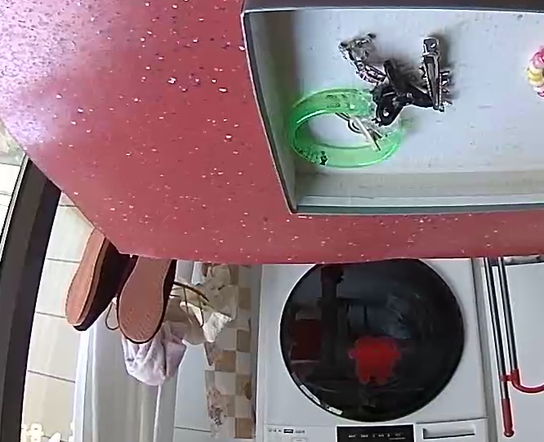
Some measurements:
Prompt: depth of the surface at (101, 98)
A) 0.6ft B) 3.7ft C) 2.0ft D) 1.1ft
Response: D

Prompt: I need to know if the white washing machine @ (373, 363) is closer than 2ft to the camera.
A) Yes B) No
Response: B

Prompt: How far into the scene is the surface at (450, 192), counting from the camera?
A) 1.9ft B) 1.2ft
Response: B

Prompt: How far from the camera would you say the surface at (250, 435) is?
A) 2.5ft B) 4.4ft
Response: B

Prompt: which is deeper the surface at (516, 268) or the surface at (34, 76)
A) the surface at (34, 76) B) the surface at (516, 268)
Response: B

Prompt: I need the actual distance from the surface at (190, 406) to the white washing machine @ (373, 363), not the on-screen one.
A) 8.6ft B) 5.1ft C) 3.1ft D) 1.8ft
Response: D

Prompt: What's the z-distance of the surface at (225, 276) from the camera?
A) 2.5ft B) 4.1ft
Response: B

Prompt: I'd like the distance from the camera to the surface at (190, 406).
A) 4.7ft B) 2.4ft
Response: A

